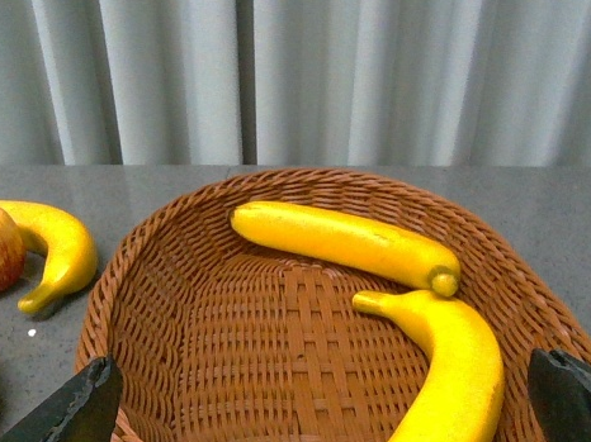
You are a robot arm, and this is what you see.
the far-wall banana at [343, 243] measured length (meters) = 0.18
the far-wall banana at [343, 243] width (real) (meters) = 0.04
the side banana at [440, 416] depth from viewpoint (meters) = 0.23
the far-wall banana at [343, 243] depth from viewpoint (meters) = 0.38
